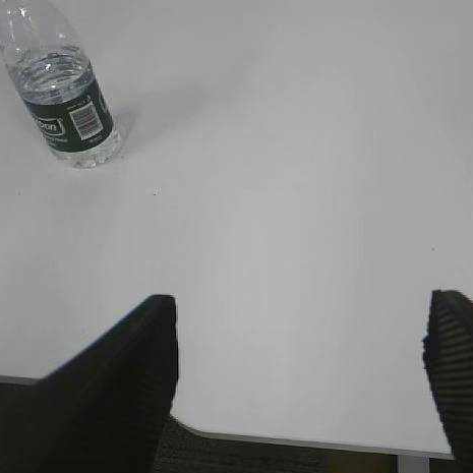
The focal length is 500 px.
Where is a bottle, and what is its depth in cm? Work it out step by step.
Pixel: (67, 97)
Edges: (18, 95), (90, 62)
Size in the image = sqrt((90 - 18)**2 + (95 - 62)**2) = 79 px
True size ~ 5.7 cm
Distance = focal length * true size / size in the image = 500 * 5.7 / 79 = 36.1 cm
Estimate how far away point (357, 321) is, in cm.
36.8
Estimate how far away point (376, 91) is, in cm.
51.2
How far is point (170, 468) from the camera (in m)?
0.948
